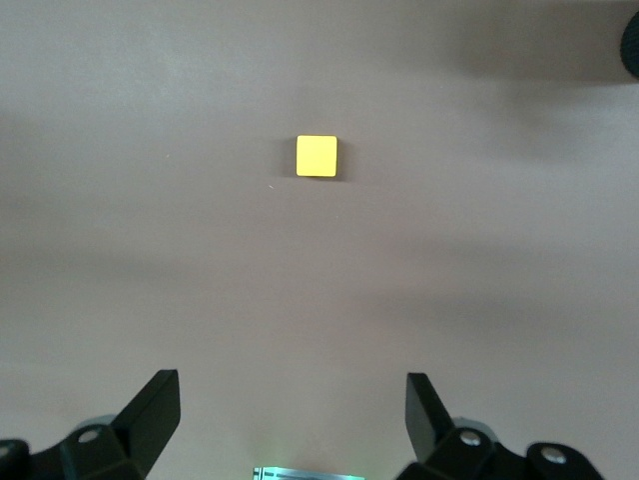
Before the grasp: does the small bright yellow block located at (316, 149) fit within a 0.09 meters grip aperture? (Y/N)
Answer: Y
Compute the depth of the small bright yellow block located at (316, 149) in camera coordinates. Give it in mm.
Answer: 493 millimeters
